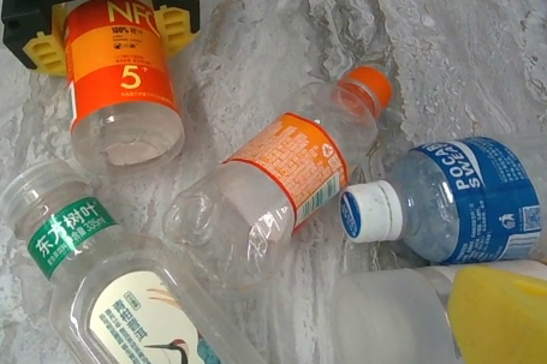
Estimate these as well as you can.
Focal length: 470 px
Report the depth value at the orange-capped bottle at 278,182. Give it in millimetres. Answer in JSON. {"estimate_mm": 217}
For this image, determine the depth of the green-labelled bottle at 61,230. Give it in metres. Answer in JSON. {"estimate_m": 0.209}
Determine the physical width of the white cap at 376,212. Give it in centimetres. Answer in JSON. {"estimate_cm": 3.0}
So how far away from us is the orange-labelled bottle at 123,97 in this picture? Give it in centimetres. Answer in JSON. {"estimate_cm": 22.7}
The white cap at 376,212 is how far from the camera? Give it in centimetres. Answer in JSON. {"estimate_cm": 23.4}
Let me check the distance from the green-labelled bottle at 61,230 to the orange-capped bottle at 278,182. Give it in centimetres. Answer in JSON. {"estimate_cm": 10.0}
